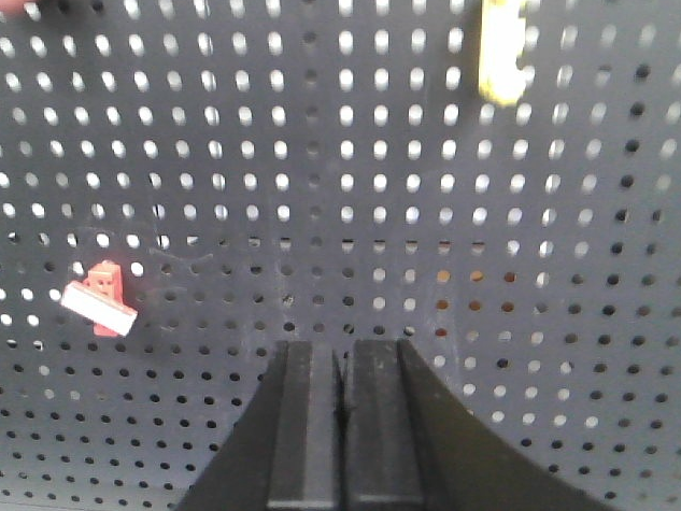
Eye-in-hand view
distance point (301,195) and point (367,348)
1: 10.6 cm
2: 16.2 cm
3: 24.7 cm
2: 16.2 cm
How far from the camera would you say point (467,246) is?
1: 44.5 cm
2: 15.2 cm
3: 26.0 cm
3: 26.0 cm
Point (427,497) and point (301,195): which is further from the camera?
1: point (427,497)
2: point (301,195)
2: point (301,195)
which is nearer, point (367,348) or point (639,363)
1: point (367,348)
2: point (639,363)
1: point (367,348)
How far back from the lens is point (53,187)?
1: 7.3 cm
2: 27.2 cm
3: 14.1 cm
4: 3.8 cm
2: 27.2 cm
